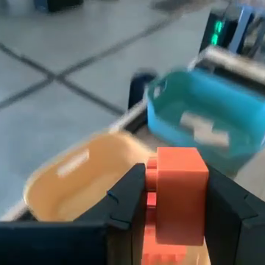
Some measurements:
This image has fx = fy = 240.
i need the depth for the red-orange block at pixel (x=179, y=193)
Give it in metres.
roughly 0.08 m

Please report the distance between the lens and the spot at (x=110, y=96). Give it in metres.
roughly 1.88 m

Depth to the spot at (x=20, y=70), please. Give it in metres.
roughly 2.06 m

